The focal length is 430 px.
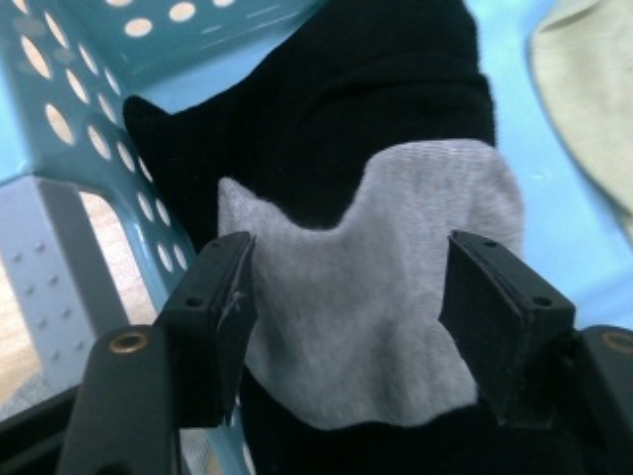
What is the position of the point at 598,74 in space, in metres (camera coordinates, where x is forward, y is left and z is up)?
(0.168, -0.110, 0.064)

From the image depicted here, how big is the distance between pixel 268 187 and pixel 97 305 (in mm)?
72

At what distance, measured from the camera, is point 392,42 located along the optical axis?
147mm

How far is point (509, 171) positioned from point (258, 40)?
0.331 feet

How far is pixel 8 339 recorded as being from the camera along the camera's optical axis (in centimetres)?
14.7

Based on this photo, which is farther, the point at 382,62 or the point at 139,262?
the point at 382,62

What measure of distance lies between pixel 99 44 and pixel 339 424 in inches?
5.48

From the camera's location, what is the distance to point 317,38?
0.147 meters

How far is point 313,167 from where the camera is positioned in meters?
0.139

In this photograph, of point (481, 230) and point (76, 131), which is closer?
point (76, 131)

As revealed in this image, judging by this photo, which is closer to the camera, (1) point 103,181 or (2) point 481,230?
(1) point 103,181

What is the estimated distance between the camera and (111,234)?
0.500 feet

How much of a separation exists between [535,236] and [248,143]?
11.4 centimetres

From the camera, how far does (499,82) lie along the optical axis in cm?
16.9

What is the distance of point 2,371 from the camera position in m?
0.146

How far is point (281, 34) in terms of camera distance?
160 millimetres

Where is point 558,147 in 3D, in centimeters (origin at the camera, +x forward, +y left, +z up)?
(16.9, -9.5, 3.5)
